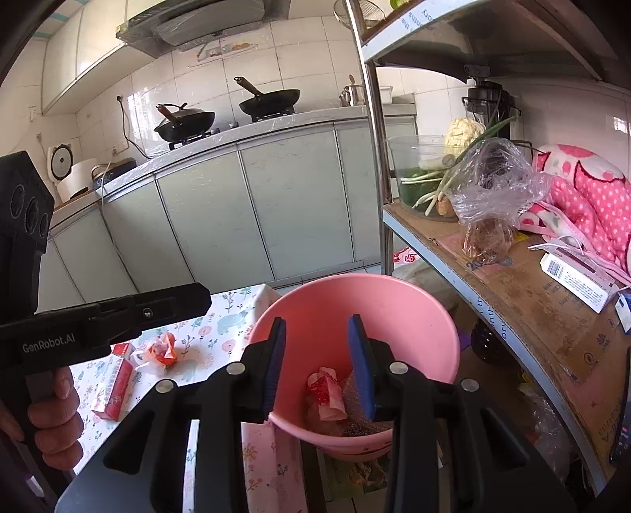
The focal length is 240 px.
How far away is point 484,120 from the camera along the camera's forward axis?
37.0cm

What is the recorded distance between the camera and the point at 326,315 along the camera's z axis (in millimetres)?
339

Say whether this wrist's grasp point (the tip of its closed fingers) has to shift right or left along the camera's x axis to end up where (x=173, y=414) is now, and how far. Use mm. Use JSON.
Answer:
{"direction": "left", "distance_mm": 46}

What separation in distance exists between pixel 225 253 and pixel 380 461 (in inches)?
39.63

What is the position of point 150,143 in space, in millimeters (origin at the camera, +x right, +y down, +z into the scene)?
(-1102, -779, 1195)

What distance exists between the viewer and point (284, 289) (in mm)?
1202

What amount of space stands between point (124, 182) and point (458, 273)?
4.045 feet

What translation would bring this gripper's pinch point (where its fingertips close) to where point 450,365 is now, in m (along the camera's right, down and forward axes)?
(0.123, 0.060, 0.055)

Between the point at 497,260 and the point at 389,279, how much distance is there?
0.169 m

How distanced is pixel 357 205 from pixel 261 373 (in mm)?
1036

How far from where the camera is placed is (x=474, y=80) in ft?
1.433

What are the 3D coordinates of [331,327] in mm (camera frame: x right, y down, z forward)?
(21, 99, 349)

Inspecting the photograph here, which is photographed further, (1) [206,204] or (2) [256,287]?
(1) [206,204]

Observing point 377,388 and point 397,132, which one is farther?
point 397,132

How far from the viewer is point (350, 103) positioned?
105.7 centimetres

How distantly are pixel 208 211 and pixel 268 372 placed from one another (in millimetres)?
1014

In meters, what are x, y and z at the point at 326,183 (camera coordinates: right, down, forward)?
(0.043, -0.324, 0.987)

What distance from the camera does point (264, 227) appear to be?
1039 millimetres

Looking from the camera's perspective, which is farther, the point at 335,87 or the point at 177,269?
the point at 335,87

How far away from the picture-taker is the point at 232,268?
110.7 centimetres

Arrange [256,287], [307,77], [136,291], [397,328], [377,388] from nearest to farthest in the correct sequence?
[377,388], [397,328], [256,287], [136,291], [307,77]

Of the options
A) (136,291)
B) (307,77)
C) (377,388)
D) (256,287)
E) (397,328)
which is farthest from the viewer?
(307,77)

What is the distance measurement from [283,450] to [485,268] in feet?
1.123

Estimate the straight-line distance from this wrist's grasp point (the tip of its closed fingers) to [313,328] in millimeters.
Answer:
217

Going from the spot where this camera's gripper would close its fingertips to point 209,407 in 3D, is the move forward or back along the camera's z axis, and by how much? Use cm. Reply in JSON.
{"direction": "back", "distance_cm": 7.2}

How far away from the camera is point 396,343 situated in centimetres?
32.8

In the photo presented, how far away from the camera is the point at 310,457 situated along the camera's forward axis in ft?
1.015
